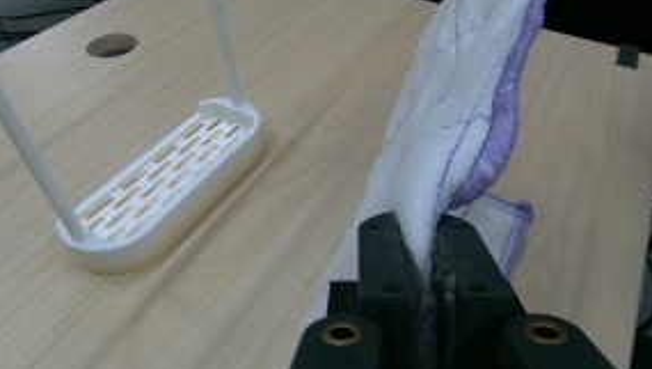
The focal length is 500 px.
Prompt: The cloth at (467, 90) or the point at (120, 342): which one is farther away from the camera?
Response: The point at (120, 342)

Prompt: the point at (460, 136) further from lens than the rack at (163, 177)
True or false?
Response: False

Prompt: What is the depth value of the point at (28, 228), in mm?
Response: 349 mm

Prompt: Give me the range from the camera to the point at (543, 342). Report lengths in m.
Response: 0.065 m

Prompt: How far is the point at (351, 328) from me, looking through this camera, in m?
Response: 0.072 m

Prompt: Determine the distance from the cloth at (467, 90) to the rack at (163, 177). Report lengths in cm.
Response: 28.1 cm

